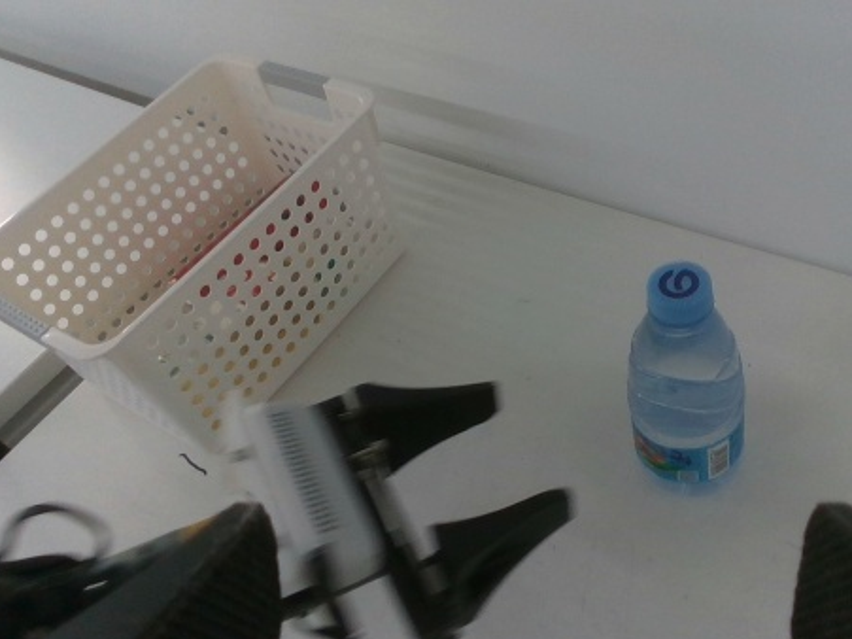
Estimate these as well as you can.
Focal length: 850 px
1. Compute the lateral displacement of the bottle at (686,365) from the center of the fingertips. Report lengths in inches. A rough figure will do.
right: 4
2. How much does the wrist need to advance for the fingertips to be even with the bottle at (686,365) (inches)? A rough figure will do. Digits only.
12
